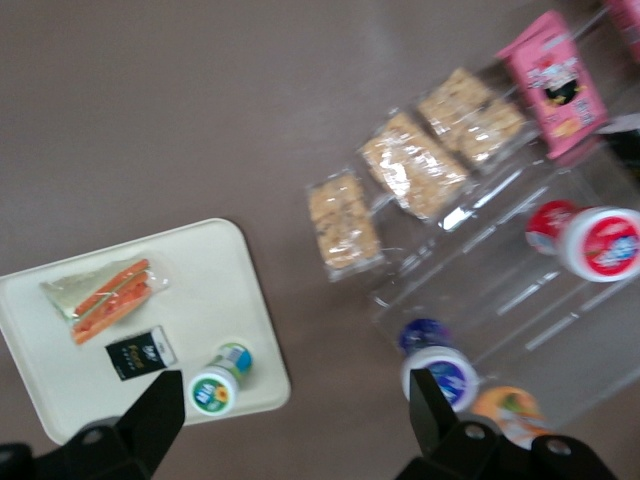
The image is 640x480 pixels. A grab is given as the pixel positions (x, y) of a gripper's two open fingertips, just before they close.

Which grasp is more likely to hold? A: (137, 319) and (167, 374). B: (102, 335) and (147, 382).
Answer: B

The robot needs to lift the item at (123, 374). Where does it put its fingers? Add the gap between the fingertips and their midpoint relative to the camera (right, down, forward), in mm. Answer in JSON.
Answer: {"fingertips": [[112, 332], [143, 378]], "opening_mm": 77, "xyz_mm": [-271, 159, 527]}

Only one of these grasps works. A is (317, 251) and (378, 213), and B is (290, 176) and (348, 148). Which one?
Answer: A

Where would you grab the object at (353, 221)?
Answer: [[309, 234], [378, 210]]

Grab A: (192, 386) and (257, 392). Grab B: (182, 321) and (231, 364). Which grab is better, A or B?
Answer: A

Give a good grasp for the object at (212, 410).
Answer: [[195, 361], [248, 397]]

